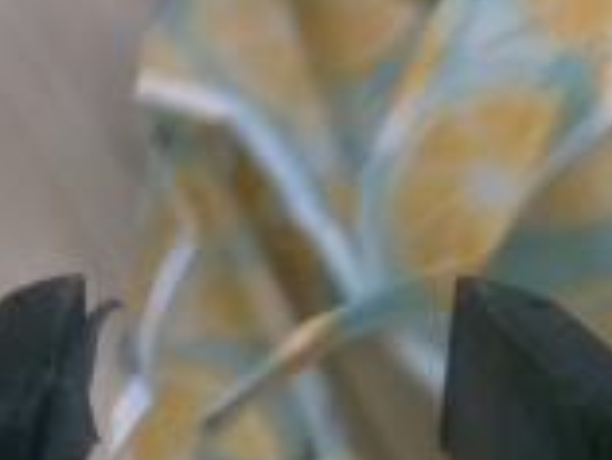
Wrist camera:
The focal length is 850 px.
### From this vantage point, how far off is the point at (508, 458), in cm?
8.7 centimetres.

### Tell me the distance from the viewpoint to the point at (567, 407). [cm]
7.7 centimetres.

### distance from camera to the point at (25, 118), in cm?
28.8 centimetres.

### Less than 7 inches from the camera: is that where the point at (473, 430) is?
Yes.

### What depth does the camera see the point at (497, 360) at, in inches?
3.6 inches.

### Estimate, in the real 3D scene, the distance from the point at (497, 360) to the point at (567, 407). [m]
0.014 metres.

